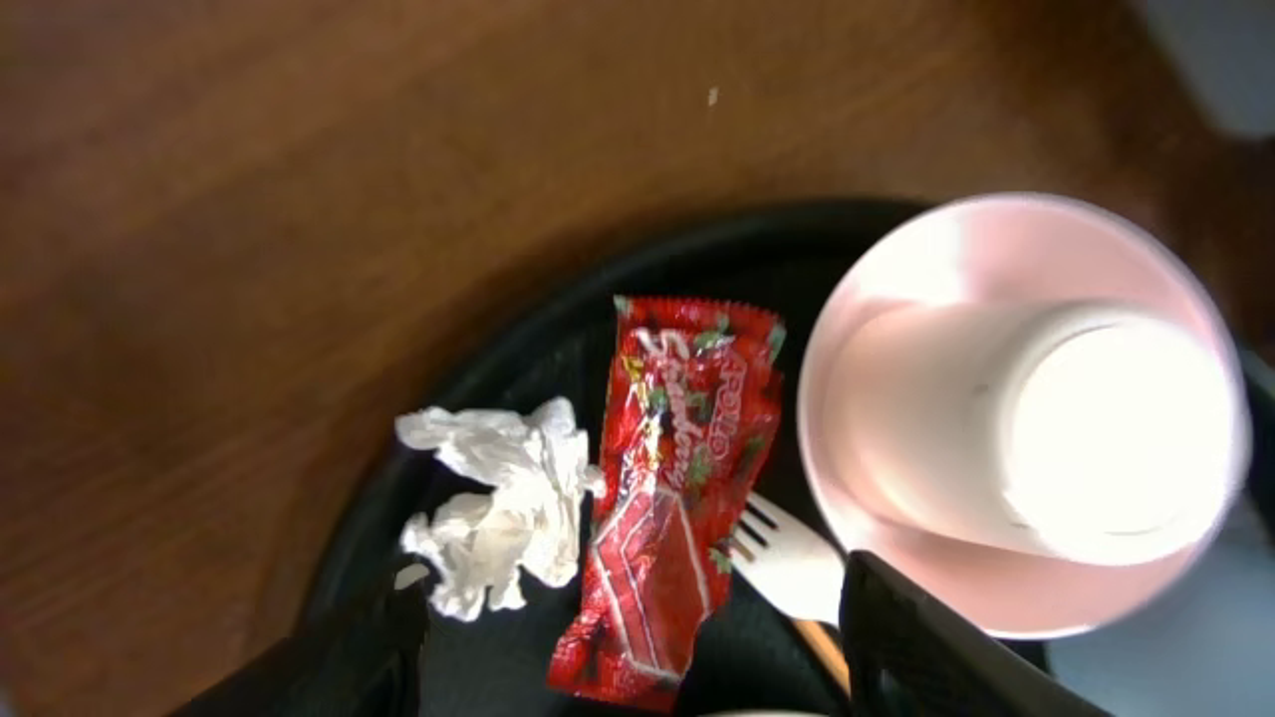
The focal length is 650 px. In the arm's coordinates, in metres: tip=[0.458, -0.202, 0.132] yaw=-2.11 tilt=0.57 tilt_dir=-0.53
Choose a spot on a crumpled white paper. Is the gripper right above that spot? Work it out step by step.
Crumpled white paper: at (495, 506)
Where the gripper would land: (637, 504)
Gap right in the picture ≈ -0.045 m
Gap up in the picture ≈ 0.000 m
Picture right, in the arm's axes = (cos(yaw), sin(yaw)) = (cos(-2.11), sin(-2.11)) = (-0.513, -0.858)
Picture up, in the arm's axes = (-sin(yaw), cos(yaw)) = (0.858, -0.513)
Move = gap right × picture right + gap up × picture up = -0.045 × (-0.513, -0.858) + 0.000 × (0.858, -0.513) = (0.023, 0.039) m
New position = tip + move = (0.458, -0.202) + (0.023, 0.039) = (0.481, -0.163) m
Length of the move = √(0.023² + 0.039²) = 0.045 m
Lined up (within 0.02 m)? 0.045 ≥ 0.02, so no
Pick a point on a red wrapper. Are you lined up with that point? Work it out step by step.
Red wrapper: at (668, 496)
Where the gripper would land: (637, 504)
Gap right in the picture ≈ 0.010 m
Gap up in the picture ≈ 0.003 m
Picture right, in the arm's axes = (cos(yaw), sin(yaw)) = (cos(-2.11), sin(-2.11)) = (-0.513, -0.858)
Picture up, in the arm's axes = (-sin(yaw), cos(yaw)) = (0.858, -0.513)
Move = gap right × picture right + gap up × picture up = 0.010 × (-0.513, -0.858) + 0.003 × (0.858, -0.513) = (-0.003, -0.010) m
New position = tip + move = (0.458, -0.202) + (-0.003, -0.010) = (0.455, -0.212) m
Length of the move = √((-0.003)² + (-0.010)²) = 0.010 m
Lined up (within 0.02 m)? 0.010 < 0.02, so yes
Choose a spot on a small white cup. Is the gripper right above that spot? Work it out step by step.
Small white cup: at (1074, 431)
Where the gripper would land: (637, 504)
Gap right in the picture ≈ 0.101 m
Gap up in the picture ≈ 0.026 m
Picture right, in the arm's axes = (cos(yaw), sin(yaw)) = (cos(-2.11), sin(-2.11)) = (-0.513, -0.858)
Picture up, in the arm's axes = (-sin(yaw), cos(yaw)) = (0.858, -0.513)
Move = gap right × picture right + gap up × picture up = 0.101 × (-0.513, -0.858) + 0.026 × (0.858, -0.513) = (-0.030, -0.100) m
New position = tip + move = (0.458, -0.202) + (-0.030, -0.100) = (0.428, -0.302) m
Length of the move = √((-0.030)² + (-0.100)²) = 0.104 m
Lined up (within 0.02 m)? 0.104 ≥ 0.02, so no
